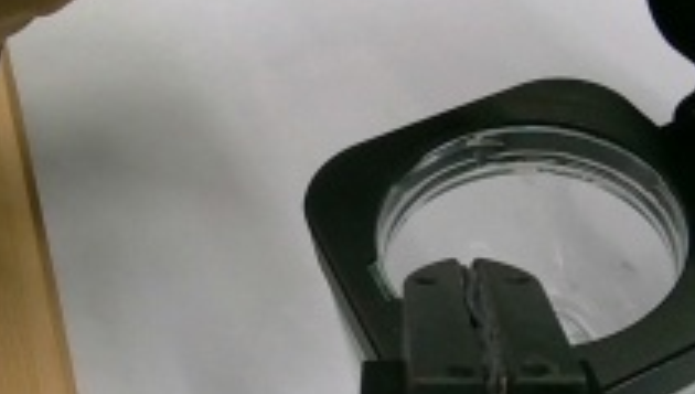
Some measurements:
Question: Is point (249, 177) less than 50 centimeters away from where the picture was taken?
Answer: yes

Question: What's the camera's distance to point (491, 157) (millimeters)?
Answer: 154 millimeters

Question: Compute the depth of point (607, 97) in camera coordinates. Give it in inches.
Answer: 6.1 inches

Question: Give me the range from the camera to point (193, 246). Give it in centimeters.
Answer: 25.4 centimeters

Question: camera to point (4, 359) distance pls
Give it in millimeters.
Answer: 252 millimeters

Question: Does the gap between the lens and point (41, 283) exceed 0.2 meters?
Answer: yes

